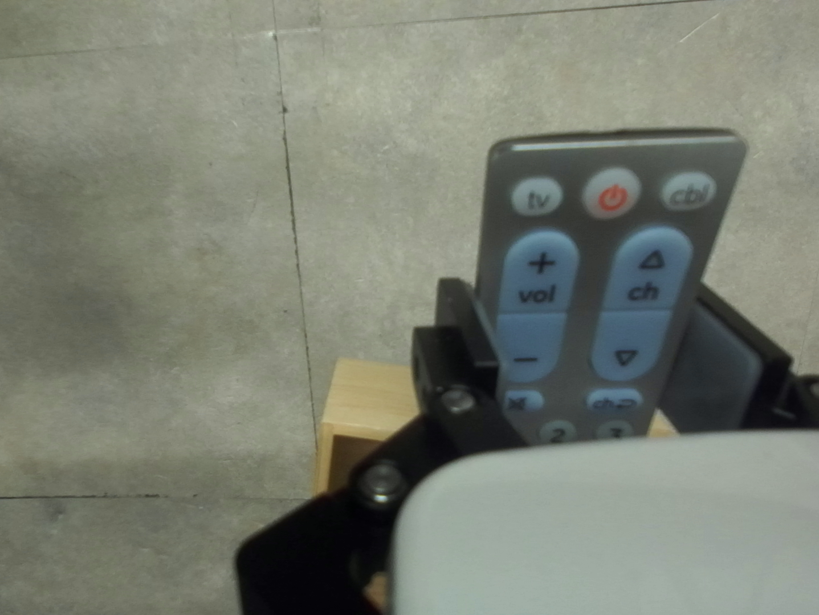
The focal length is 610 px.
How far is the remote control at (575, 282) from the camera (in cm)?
13.1
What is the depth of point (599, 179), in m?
0.120
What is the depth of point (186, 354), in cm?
41.8
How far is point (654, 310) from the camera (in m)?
0.135
